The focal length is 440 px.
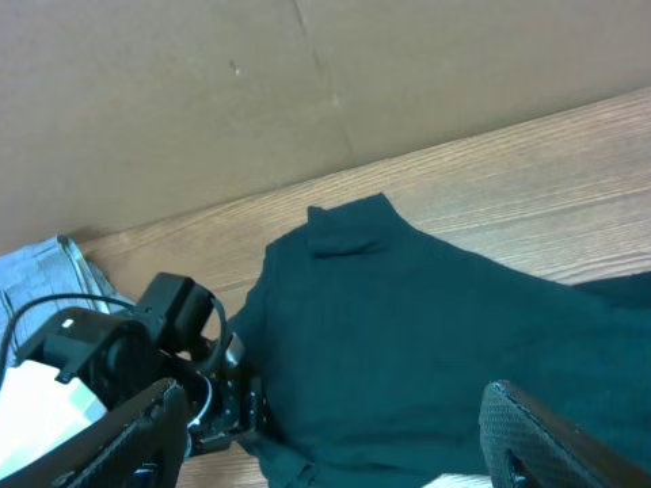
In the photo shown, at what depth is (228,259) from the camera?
2.389 feet

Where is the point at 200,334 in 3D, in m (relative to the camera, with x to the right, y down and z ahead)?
(-0.124, 0.090, 0.440)

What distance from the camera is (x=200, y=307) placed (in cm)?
44.0

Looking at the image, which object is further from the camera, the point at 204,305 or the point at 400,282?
the point at 400,282

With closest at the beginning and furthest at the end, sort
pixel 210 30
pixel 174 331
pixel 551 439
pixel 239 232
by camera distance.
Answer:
pixel 551 439
pixel 174 331
pixel 210 30
pixel 239 232

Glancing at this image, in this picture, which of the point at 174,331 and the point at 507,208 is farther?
the point at 507,208

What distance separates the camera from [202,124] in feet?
2.053

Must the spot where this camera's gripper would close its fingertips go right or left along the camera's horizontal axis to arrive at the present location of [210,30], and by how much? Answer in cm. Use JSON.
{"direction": "left", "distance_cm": 13.3}

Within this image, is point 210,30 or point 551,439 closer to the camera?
point 551,439

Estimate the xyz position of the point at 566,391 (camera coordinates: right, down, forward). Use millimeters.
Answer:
(275, 168, 495)

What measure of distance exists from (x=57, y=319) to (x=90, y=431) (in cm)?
34.7

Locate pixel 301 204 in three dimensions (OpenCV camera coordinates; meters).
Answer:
(-0.039, -0.067, 0.739)

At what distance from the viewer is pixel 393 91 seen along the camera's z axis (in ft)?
2.042

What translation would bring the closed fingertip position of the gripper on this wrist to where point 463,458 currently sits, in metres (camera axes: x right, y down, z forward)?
(0.155, 0.209, 0.399)

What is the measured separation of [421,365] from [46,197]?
64.2cm

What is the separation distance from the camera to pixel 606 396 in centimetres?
47.6

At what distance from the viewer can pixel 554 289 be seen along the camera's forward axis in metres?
0.548

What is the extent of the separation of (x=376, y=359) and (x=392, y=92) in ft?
1.221

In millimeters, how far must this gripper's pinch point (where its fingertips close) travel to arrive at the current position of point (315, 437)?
505

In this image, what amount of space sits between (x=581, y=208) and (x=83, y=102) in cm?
67.5

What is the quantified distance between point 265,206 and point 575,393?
52.5cm

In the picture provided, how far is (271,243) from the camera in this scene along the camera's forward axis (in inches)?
28.28

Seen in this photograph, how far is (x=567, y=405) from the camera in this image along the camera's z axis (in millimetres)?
488

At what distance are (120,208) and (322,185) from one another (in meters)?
0.355

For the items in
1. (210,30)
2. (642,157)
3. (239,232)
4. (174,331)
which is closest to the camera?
(174,331)

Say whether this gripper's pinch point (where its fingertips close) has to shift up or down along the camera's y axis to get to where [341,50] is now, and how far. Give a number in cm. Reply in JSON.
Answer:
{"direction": "up", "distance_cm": 27.9}

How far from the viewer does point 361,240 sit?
66.3cm
